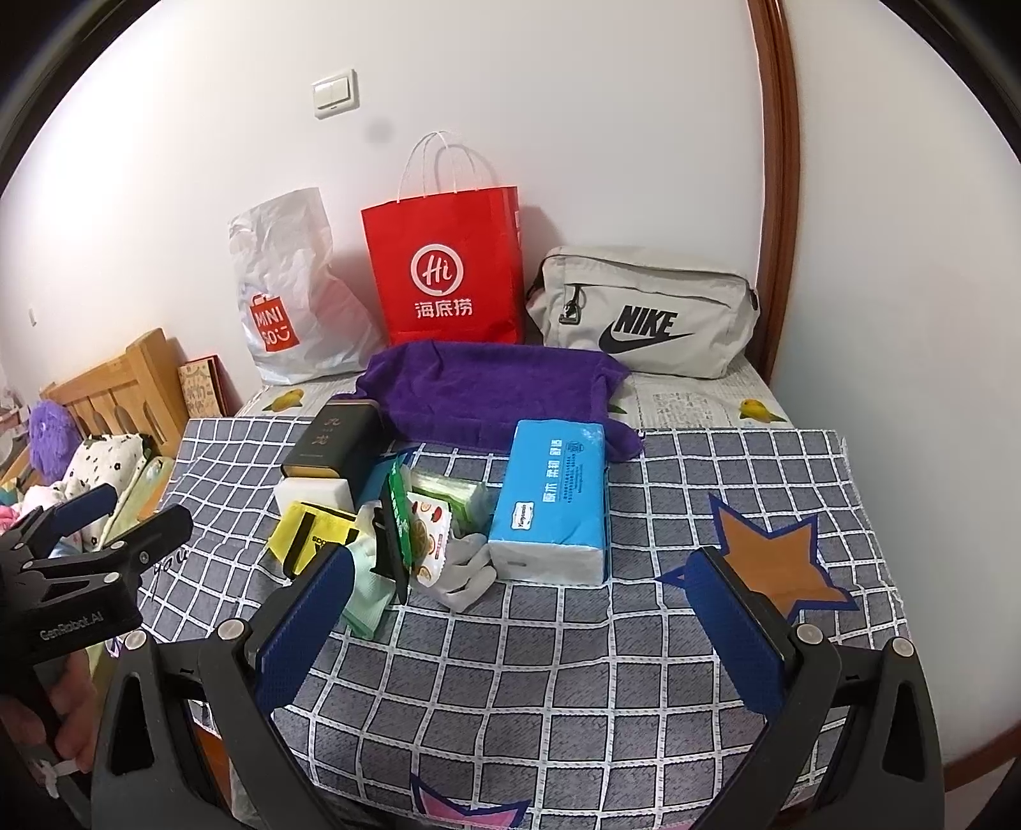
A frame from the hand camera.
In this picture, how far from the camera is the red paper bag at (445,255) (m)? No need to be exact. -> It's about 0.54 m away.
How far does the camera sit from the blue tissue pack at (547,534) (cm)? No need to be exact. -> About 29 cm.
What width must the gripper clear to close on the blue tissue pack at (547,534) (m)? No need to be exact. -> 0.09 m wide.
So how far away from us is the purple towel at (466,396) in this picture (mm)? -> The purple towel at (466,396) sits about 546 mm away.
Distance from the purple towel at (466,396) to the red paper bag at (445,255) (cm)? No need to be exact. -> Best guess: 22 cm.
